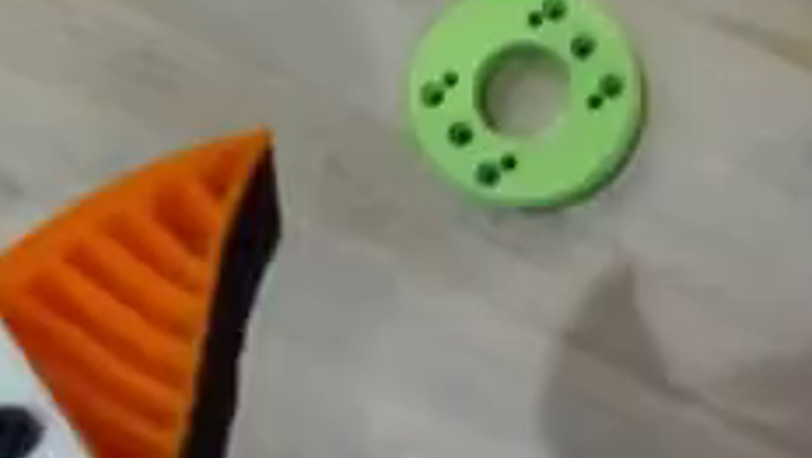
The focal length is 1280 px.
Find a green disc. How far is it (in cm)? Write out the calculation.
Location: (537, 173)
Opposite edges: (411, 94), (642, 94)
Size in pixels = 642 − 411 = 231 px
Physical size ≈ 8.9 cm
Distance = focal length × physical size / size in pixels = 1280 × 8.9 / 231 = 49.3 cm
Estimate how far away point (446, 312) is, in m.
0.493
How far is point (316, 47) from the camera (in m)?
0.519
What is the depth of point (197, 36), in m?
0.524
